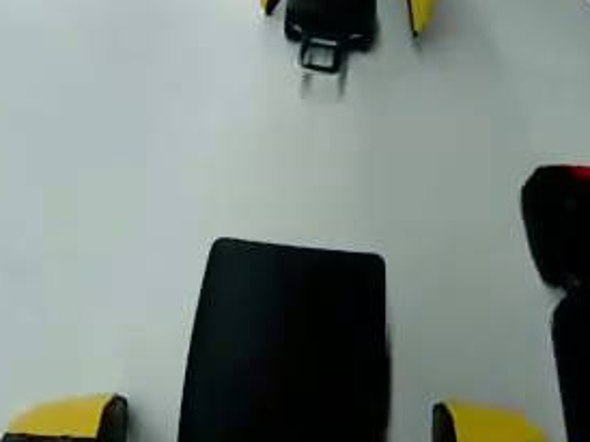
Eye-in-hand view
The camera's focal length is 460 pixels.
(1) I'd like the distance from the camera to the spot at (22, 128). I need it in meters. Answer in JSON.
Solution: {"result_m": 0.194}
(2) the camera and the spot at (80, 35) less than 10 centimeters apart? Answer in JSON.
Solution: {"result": false}
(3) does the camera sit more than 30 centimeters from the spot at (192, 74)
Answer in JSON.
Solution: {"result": false}
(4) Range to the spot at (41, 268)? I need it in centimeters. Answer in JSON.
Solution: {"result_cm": 15.0}
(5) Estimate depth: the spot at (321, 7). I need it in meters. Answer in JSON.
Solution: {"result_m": 0.224}
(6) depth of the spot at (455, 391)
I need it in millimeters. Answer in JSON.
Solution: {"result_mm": 132}
